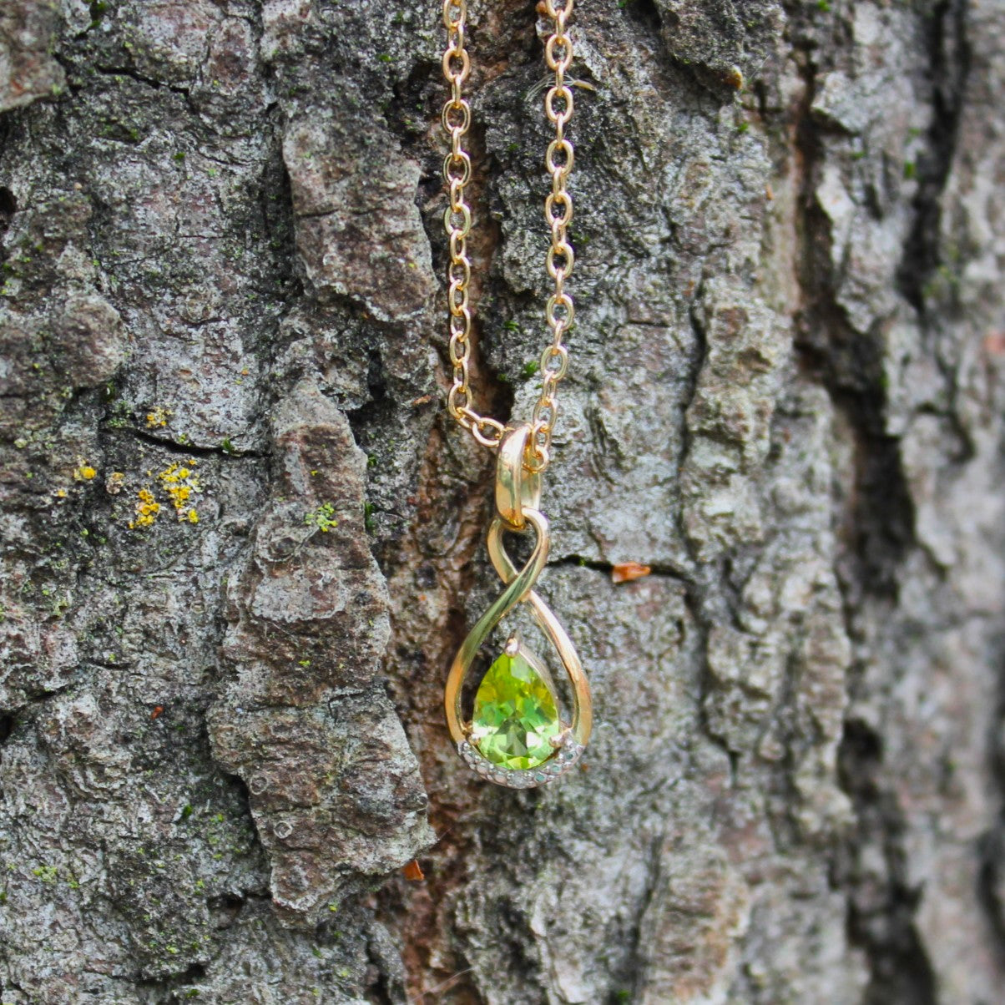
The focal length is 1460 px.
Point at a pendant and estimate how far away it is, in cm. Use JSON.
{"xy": [517, 674], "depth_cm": 8.6}
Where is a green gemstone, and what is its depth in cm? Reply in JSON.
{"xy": [515, 714], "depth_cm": 8.6}
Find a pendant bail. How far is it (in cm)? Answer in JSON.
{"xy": [516, 477], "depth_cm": 8.3}
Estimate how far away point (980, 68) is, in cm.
10.6
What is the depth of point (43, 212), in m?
0.082
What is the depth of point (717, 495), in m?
0.093
